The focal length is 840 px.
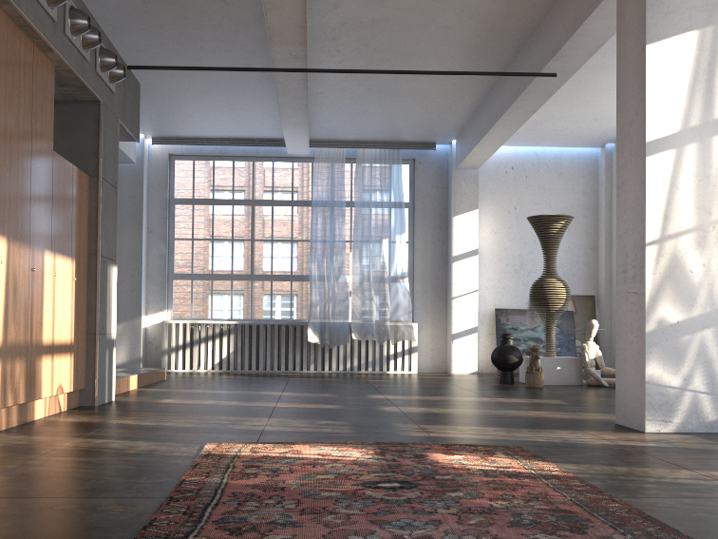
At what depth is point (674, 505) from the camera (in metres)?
3.26

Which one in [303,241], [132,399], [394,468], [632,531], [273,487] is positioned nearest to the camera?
[632,531]

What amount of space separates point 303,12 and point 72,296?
10.4ft

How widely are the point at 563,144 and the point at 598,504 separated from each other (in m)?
12.1

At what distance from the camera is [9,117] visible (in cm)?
555

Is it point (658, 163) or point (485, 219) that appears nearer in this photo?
point (658, 163)

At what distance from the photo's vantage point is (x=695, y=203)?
591 centimetres

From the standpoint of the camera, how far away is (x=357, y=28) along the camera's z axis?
9.28m

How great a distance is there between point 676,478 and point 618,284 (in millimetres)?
2666

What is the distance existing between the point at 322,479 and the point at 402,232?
433 inches

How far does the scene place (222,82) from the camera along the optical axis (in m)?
11.2

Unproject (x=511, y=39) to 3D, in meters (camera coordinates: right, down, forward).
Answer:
(1.70, -2.56, 9.57)

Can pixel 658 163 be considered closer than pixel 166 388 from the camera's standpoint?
Yes

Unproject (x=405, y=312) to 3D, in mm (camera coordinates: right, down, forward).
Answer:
(767, 715, 14008)

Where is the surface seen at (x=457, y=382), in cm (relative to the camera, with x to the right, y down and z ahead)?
(136, 157, 1162)

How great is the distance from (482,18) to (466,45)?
81 centimetres

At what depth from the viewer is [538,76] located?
8842mm

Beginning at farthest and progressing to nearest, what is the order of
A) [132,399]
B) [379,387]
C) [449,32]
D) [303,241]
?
[303,241] → [379,387] → [449,32] → [132,399]

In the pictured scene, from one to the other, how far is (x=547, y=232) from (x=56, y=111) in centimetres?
672

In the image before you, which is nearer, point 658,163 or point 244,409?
point 658,163

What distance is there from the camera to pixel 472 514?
3.01m

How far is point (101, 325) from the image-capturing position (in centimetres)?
754

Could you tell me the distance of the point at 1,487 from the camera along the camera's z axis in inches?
137
